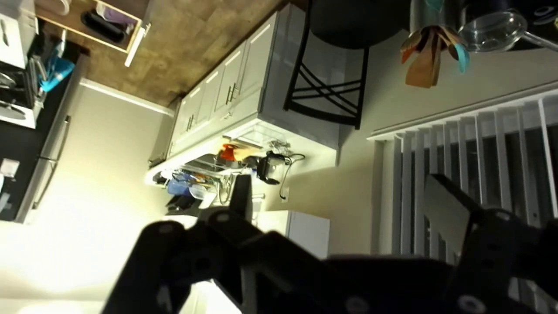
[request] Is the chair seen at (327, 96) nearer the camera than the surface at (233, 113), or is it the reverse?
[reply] the chair seen at (327, 96)
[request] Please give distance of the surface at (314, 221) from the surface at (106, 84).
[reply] ~10.7 ft
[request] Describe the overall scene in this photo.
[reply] This is a sideways, wide-angle view of a home kitchen with light walls, a wood-look floor and a light-coloured cabinet unit with a cluttered counter. A dark chair or stool stands at the end of the cabinets, and utensils and window blinds are on the right. Dark, blurry parts of the gripper fill much of the bottom of the image.
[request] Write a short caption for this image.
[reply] Sideways gripper-camera view of a home kitchen
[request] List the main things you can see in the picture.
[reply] Cabinets, a cluttered countertop, a dark chair or stool, an open drawer, window blinds, kitchen utensils, a wood-look floor and dark gripper parts are in view.
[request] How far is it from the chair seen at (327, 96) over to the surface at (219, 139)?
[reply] ~2.9 ft
